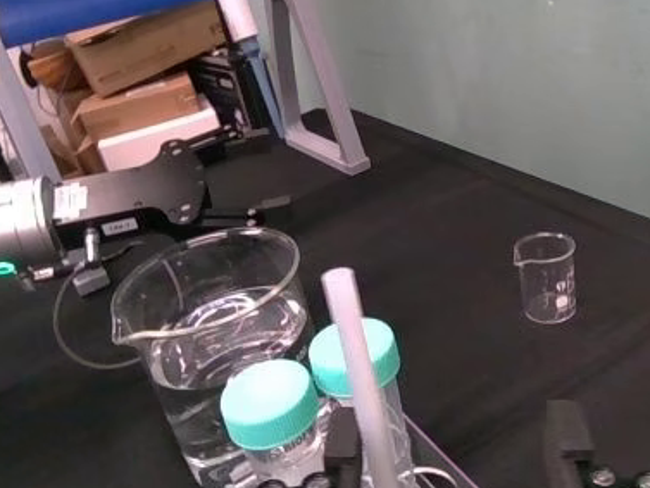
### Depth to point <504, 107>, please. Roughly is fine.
Around 41 in.

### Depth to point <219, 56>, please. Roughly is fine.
Around 72 in.

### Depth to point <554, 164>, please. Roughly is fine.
Around 39 in.

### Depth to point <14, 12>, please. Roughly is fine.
Around 22 in.

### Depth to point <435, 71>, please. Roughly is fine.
Around 46 in.

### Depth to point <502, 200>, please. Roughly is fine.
Around 23 in.

